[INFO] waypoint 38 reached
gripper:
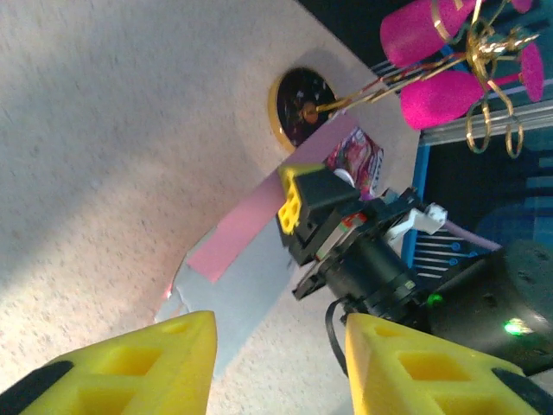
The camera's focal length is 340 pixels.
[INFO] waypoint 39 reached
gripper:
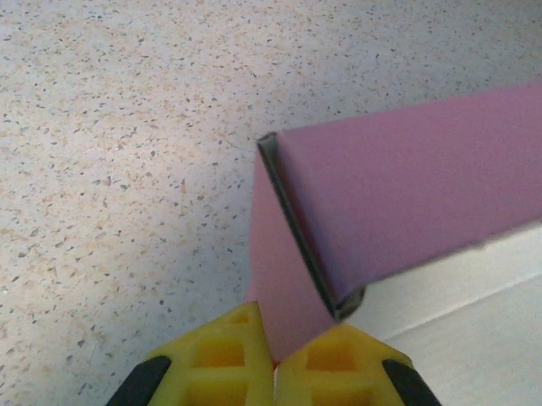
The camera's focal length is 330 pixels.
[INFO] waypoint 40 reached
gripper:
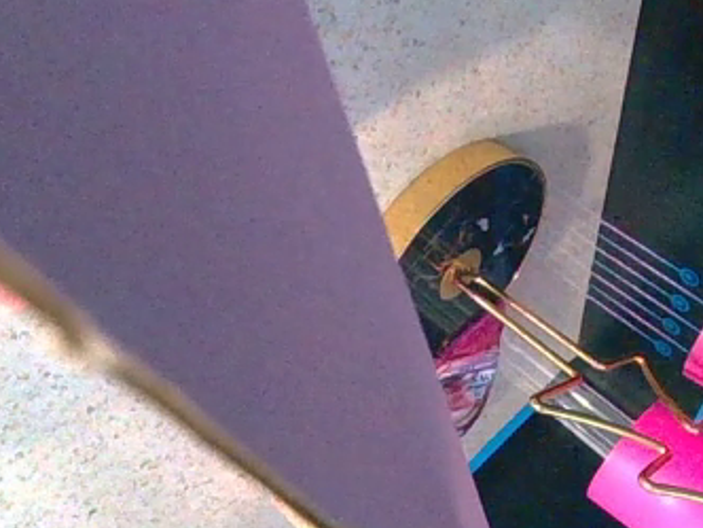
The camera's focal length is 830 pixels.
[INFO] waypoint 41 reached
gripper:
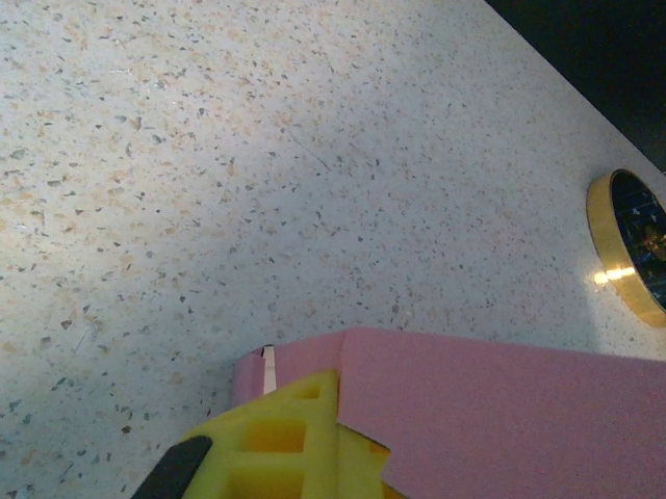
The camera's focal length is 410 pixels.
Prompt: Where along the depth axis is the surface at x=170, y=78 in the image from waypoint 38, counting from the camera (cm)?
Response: 44.7cm

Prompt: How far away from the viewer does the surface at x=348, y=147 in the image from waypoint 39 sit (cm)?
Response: 6.5cm

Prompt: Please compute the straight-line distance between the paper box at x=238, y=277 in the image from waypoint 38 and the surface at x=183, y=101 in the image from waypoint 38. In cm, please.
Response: 26.0cm

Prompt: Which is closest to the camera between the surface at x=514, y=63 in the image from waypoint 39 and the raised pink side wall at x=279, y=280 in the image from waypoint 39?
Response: the raised pink side wall at x=279, y=280 in the image from waypoint 39

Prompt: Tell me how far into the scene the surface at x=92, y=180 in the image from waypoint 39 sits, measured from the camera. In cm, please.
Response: 17.8cm

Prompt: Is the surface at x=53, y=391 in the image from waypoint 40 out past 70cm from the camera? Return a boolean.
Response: false

